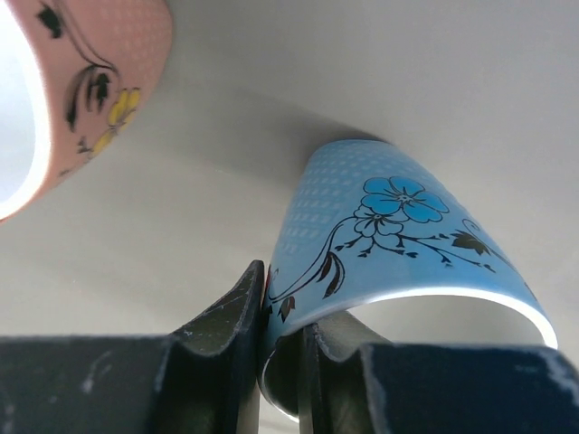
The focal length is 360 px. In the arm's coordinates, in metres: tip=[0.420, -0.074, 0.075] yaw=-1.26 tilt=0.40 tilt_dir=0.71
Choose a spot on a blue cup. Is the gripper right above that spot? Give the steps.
Blue cup: pixel (374, 231)
Where the gripper would land: (298, 207)
Error right in the image ~ 0.032 m
Error up in the image ~ 0.041 m (measured in the arm's xy plane; from this camera angle, the point appears below the landing spot)
Image right, in the arm's axes = (cos(yaw), sin(yaw)) = (cos(-1.26), sin(-1.26)) = (0.306, -0.952)
Image up, in the arm's axes = (-sin(yaw), cos(yaw)) = (0.952, 0.306)
Move = error right * image right + error up * image up = 0.032 * (0.306, -0.952) + 0.041 * (0.952, 0.306) = (0.049, -0.018) m
Goal = tip + move = (0.420, -0.074) + (0.049, -0.018) = (0.469, -0.092) m
Distance to move = sqrt(0.049**2 + (-0.018)**2) = 0.052 m
Lined up (within 0.02 m)? 0.052 >= 0.02, so no
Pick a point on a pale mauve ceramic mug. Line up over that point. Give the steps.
Pale mauve ceramic mug: pixel (83, 61)
Where the gripper would land: (298, 207)
Error right in the image ~ -0.041 m
Error up in the image ~ 0.081 m
Image right, in the arm's axes = (cos(yaw), sin(yaw)) = (cos(-1.26), sin(-1.26)) = (0.306, -0.952)
Image up, in the arm's axes = (-sin(yaw), cos(yaw)) = (0.952, 0.306)
Move = error right * image right + error up * image up = -0.041 * (0.306, -0.952) + 0.081 * (0.952, 0.306) = (0.065, 0.064) m
Goal = tip + move = (0.420, -0.074) + (0.065, 0.064) = (0.485, -0.010) m
Distance to move = sqrt(0.065**2 + 0.064**2) = 0.091 m
Lined up to begin with (within 0.02 m)? 0.091 >= 0.02, so no
